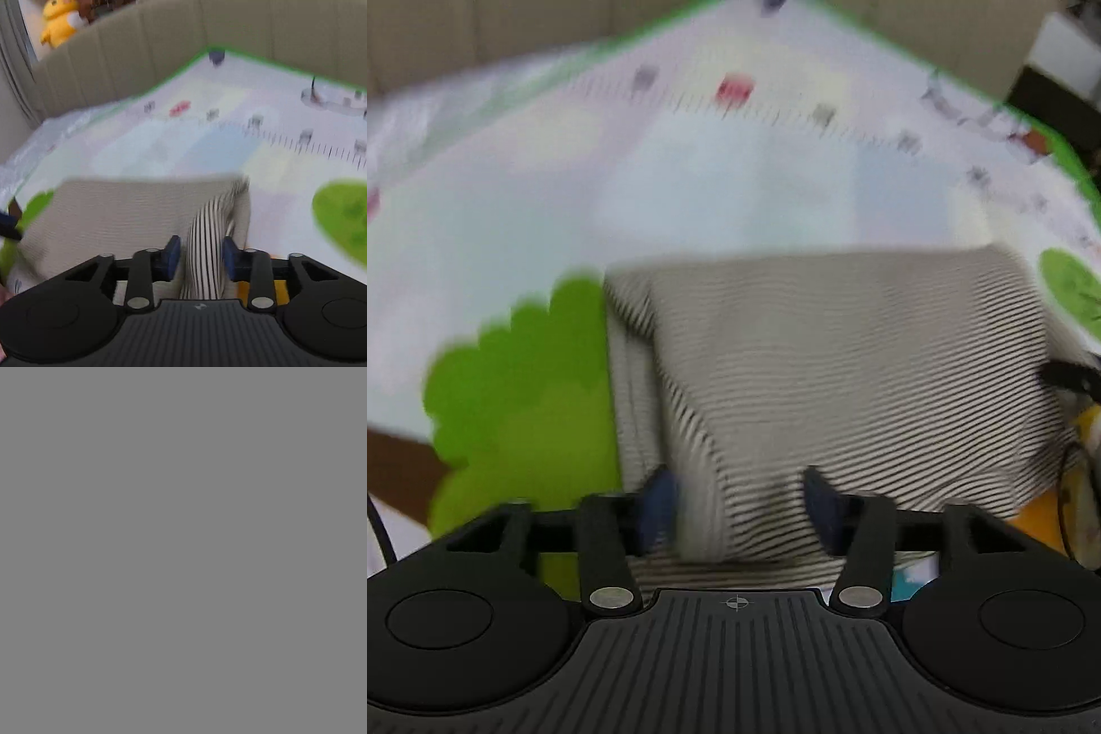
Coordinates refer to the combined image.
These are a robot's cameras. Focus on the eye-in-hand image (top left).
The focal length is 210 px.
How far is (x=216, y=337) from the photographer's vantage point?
0.136 ft

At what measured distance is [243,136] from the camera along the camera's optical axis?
34.2cm

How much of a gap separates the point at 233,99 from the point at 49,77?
87.7cm

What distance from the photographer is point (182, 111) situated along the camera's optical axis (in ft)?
1.548

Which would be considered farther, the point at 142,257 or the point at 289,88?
the point at 289,88

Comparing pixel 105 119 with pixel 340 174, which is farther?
pixel 105 119

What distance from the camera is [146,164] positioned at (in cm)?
36.1

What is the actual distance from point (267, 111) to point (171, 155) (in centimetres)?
21.2

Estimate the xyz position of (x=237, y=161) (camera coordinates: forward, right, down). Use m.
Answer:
(0.305, 0.080, -0.034)

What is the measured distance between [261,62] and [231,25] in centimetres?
13.6

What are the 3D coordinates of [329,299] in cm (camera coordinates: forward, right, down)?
(4.7, 4.5, 3.6)

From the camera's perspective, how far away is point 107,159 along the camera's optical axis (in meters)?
0.410

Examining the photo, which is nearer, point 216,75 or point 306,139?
point 306,139

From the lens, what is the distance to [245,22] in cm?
42.1

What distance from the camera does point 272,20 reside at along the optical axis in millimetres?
388

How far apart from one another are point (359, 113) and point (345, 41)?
23.1 centimetres

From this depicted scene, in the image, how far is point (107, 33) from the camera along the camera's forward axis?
22.00 inches
